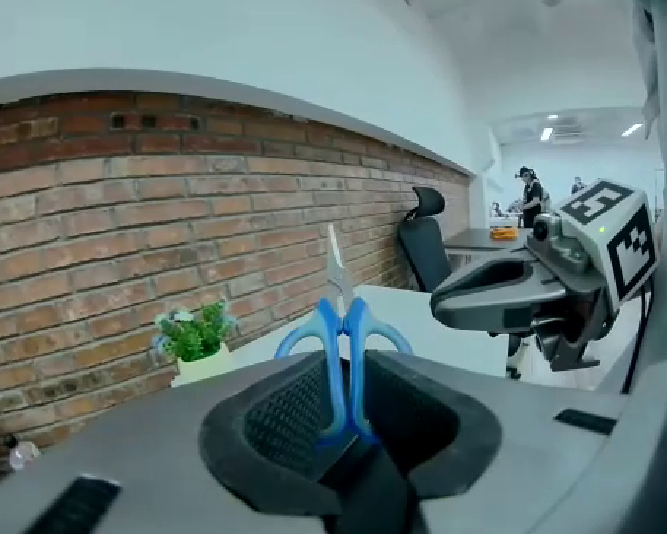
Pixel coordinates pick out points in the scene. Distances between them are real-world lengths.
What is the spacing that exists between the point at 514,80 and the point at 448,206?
241.2 cm

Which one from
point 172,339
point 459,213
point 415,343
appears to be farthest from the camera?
point 459,213

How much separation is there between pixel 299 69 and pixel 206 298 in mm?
739

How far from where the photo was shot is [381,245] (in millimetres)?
1143

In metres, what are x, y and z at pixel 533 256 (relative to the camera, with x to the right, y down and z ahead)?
(0.193, -0.006, 0.167)

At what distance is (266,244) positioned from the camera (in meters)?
0.682

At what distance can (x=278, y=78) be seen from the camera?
0.481 meters

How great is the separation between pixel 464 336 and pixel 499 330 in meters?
0.436

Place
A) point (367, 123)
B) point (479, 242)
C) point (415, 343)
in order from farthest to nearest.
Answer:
point (479, 242), point (367, 123), point (415, 343)

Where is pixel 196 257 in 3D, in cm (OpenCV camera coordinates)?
(-36.7, -2.0, 53.9)

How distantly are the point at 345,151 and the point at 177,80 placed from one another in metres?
0.699

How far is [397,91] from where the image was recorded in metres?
0.920

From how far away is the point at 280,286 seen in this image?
0.734m

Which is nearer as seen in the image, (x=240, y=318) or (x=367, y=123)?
(x=240, y=318)

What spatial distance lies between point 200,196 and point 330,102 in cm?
51.5

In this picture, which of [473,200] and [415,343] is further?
[473,200]

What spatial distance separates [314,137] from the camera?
774 millimetres

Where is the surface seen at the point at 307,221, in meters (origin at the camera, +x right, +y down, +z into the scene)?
(-0.097, -0.168, 0.788)

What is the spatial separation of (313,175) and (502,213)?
5308 millimetres

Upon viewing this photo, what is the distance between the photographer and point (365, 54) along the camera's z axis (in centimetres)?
72.5

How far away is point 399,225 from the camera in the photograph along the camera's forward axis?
1.139 metres

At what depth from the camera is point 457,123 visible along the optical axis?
176.9 cm

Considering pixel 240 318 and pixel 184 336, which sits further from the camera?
pixel 240 318
